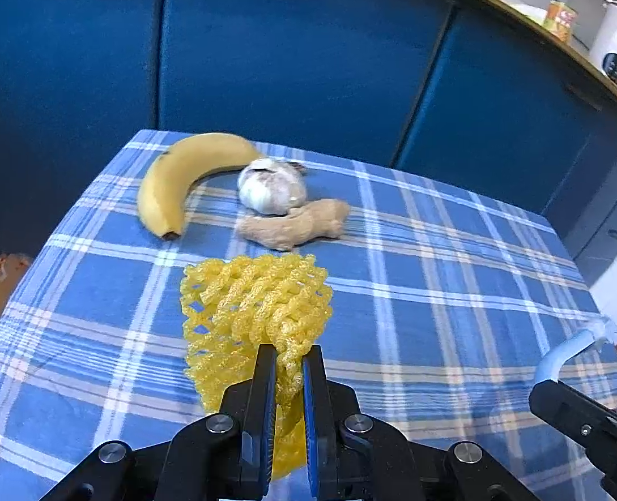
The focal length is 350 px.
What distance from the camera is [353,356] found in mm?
204

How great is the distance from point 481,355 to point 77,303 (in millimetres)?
278

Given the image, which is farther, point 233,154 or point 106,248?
point 233,154

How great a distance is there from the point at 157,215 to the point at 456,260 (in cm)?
24.7

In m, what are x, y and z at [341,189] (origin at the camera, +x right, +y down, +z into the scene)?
(0.031, -0.058, 0.326)

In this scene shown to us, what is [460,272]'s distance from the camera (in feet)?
0.927

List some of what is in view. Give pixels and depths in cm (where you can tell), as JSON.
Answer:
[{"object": "ginger root", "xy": [295, 232], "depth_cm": 25.1}, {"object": "garlic bulb", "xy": [272, 188], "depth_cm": 26.3}, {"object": "banana", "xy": [182, 178], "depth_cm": 25.7}, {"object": "yellow net", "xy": [256, 317]}, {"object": "bench", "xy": [442, 274], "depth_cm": 27.5}]

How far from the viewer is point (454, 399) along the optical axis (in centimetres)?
19.4

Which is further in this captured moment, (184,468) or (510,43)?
(510,43)

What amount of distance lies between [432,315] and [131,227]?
0.764ft

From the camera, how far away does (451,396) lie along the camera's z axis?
0.196m

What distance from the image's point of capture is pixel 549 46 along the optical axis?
0.417 meters

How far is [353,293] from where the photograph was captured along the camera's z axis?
24.1 cm

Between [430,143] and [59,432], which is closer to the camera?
[59,432]

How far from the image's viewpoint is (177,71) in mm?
392

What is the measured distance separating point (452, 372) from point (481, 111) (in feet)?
1.575

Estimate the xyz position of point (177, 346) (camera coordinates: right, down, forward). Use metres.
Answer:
(-0.074, 0.054, 0.182)

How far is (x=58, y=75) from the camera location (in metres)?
0.337
